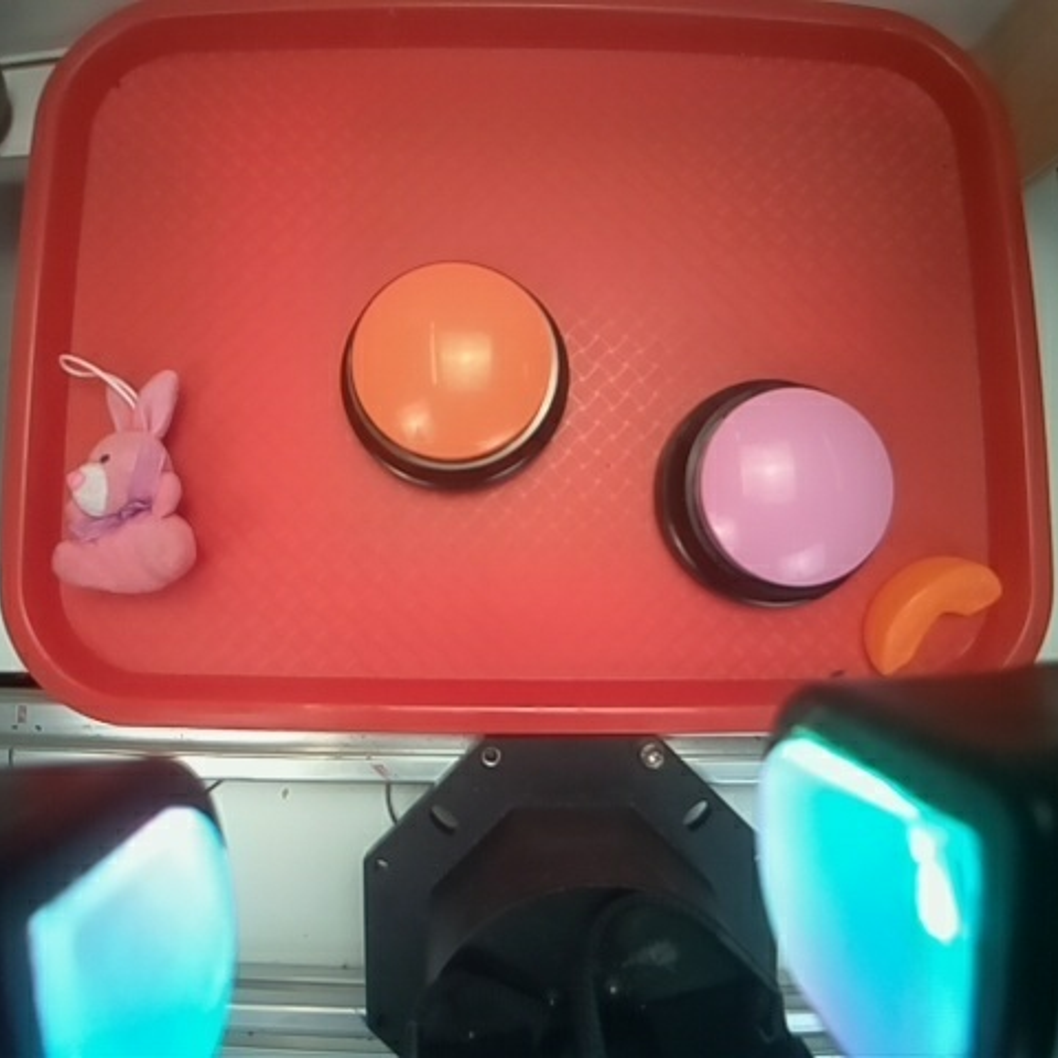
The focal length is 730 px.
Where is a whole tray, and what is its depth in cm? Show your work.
Position in the image: (516, 133)
Opposite edges: (16, 368), (1039, 368)
Size in pixels = 1039 - 16 = 1023 px
Real size ≈ 40.3 cm
Distance = focal length * real size / size in pixels = 730 * 40.3 / 1023 = 28.8 cm
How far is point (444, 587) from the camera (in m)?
0.283
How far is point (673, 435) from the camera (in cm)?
28.4
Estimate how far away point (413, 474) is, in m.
0.272
